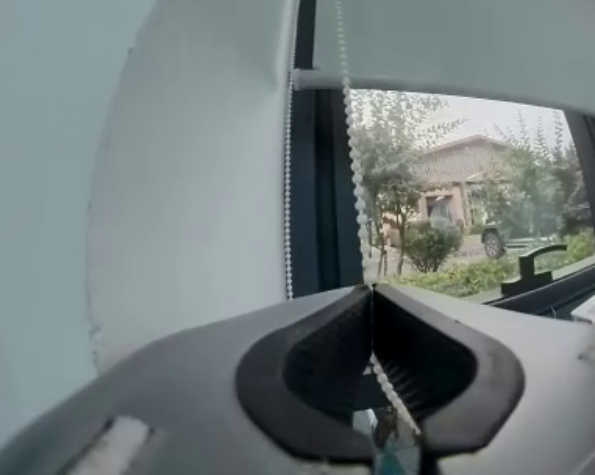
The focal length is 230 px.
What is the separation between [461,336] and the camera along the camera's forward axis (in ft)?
0.201

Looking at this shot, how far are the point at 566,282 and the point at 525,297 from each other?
0.107 metres

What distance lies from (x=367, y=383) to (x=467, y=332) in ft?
0.919

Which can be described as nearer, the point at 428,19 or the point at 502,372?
the point at 502,372

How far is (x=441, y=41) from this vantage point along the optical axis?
0.192 m

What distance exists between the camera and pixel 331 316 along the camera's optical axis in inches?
3.44

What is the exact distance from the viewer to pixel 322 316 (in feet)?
0.286

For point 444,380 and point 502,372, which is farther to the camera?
point 444,380

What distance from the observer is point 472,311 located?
0.070 metres

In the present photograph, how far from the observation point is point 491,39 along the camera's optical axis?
6.97 inches

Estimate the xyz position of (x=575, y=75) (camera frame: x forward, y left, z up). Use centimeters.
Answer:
(15.0, -45.1, 24.3)

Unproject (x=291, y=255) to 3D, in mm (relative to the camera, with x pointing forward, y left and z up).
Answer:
(258, 7, -19)

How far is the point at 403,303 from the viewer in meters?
0.086

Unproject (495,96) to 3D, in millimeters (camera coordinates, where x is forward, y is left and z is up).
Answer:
(186, -240, 167)

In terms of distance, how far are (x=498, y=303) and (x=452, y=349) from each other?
1.091ft

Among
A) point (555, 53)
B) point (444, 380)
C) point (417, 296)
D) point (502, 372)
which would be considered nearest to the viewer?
point (502, 372)

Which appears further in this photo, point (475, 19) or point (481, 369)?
point (475, 19)

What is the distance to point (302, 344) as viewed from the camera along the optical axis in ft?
0.243

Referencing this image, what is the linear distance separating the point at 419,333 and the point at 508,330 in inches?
1.19

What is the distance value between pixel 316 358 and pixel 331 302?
0.024 metres

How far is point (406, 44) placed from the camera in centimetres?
20.0

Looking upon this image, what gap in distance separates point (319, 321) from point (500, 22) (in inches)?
18.04

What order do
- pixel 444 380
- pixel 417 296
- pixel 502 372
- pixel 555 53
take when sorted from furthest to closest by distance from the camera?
pixel 555 53 > pixel 417 296 > pixel 444 380 > pixel 502 372
